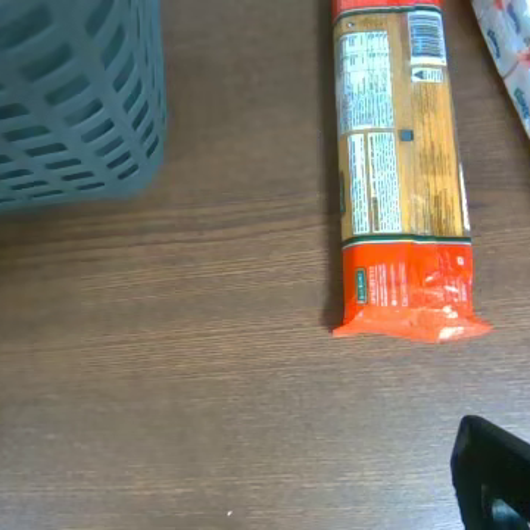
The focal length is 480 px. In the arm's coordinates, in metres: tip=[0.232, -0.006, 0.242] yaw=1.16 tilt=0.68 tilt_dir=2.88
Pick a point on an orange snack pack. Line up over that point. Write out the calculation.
Orange snack pack: pixel (407, 233)
Where the gripper would land: (262, 400)
Error right in the image: about 0.099 m
Error up in the image: about 0.110 m
Image right, in the arm's axes = (cos(yaw), sin(yaw)) = (cos(1.16), sin(1.16)) = (0.399, 0.917)
Image up, in the arm's axes = (-sin(yaw), cos(yaw)) = (-0.917, 0.399)
Move = error right * image right + error up * image up = 0.099 * (0.399, 0.917) + 0.110 * (-0.917, 0.399) = (-0.061, 0.135) m
Goal = tip + move = (0.232, -0.006) + (-0.061, 0.135) = (0.171, 0.129) m
Length of the move = sqrt((-0.061)^2 + 0.135^2) = 0.148 m
Lined up already (within 0.02 m)? 0.148 >= 0.02, so no
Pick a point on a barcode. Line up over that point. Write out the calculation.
Barcode: pixel (426, 30)
Where the gripper would land: (262, 400)
Error right in the image: about 0.130 m
Error up in the image: about 0.270 m
Image right, in the arm's axes = (cos(yaw), sin(yaw)) = (cos(1.16), sin(1.16)) = (0.399, 0.917)
Image up, in the arm's axes = (-sin(yaw), cos(yaw)) = (-0.917, 0.399)
Move = error right * image right + error up * image up = 0.130 * (0.399, 0.917) + 0.270 * (-0.917, 0.399) = (-0.196, 0.227) m
Goal = tip + move = (0.232, -0.006) + (-0.196, 0.227) = (0.036, 0.221) m
Length of the move = sqrt((-0.196)^2 + 0.227^2) = 0.300 m
Lined up already (within 0.02 m)? 0.300 >= 0.02, so no
